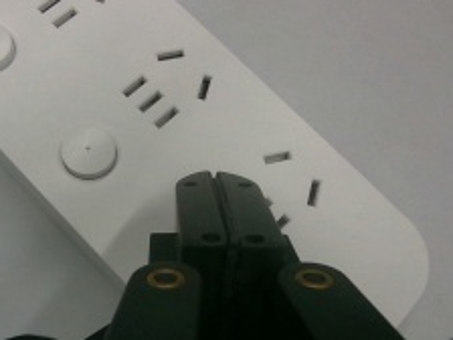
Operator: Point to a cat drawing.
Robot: cat drawing not visible
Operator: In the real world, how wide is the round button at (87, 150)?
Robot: 14 millimeters
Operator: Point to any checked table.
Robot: can't see any checked table
